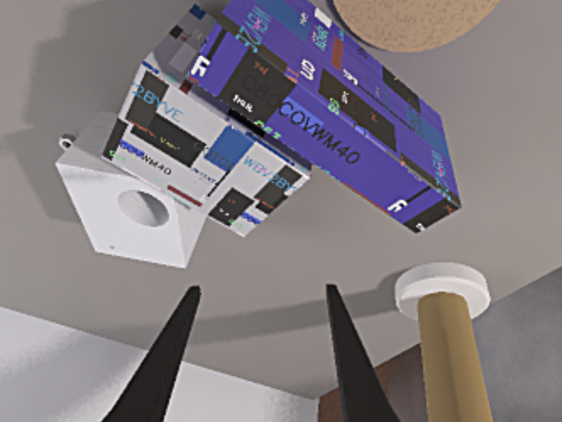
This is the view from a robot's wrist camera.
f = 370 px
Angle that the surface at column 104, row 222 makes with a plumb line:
90°
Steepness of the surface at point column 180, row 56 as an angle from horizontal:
90°
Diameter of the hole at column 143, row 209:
3.8 centimeters
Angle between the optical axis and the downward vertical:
47°
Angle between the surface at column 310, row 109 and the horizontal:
1°
